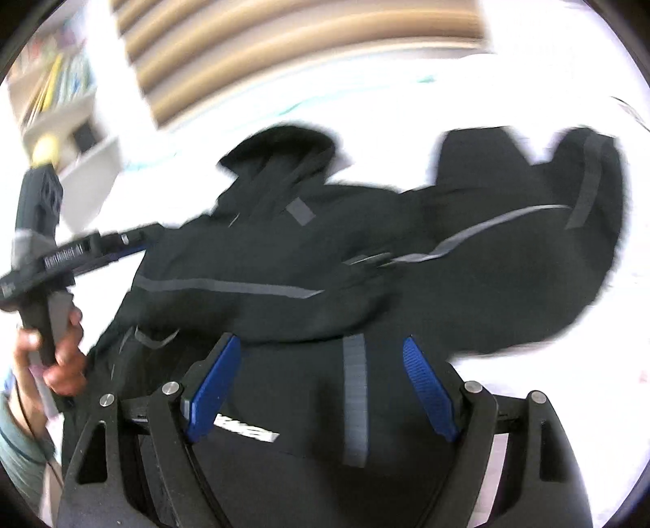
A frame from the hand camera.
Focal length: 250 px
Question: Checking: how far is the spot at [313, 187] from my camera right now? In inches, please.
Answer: 16.2 inches

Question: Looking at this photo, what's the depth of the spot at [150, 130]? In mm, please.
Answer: 800 millimetres

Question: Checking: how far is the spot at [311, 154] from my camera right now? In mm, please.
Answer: 482 millimetres

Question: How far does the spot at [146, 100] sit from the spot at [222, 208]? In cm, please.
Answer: 87.4 centimetres

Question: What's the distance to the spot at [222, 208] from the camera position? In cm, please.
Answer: 45.4 centimetres

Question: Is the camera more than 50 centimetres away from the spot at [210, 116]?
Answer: Yes

